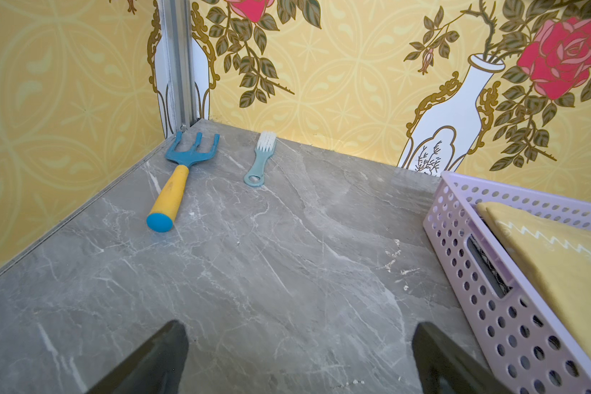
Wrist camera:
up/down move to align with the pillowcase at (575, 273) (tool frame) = 8.2cm down
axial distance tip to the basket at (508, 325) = 7.1cm
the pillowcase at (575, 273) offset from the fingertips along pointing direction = 11.9cm
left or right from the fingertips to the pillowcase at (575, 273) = Right
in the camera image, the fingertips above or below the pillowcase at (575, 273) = Below
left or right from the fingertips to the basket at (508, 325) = Right
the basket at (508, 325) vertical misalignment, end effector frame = 9.1cm down
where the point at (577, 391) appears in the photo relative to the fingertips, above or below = Below
